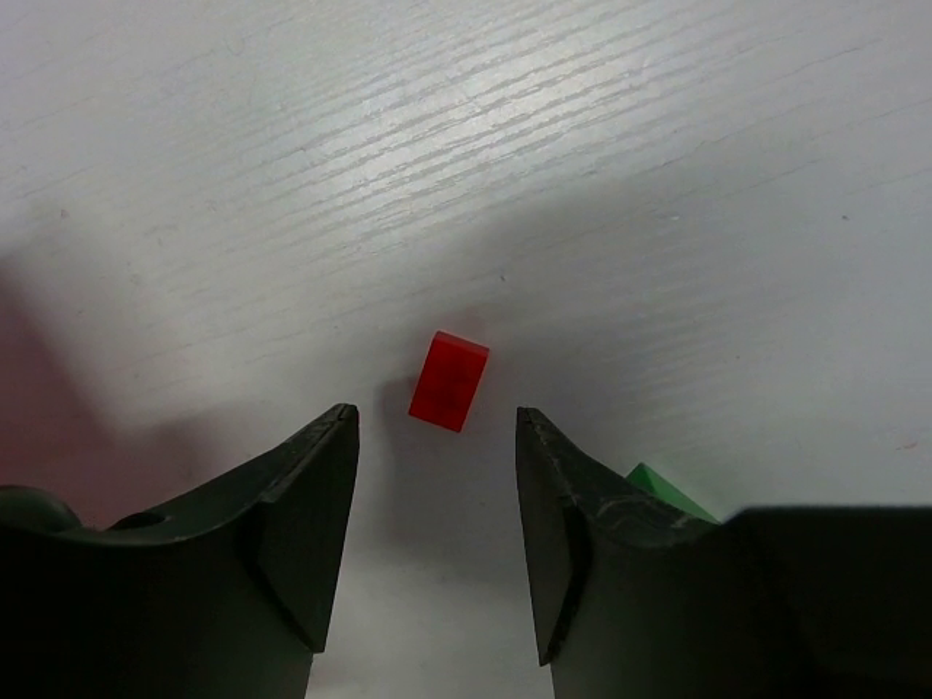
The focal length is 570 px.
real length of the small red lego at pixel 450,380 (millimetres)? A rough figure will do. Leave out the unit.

26

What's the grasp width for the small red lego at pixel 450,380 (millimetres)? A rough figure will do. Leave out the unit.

16

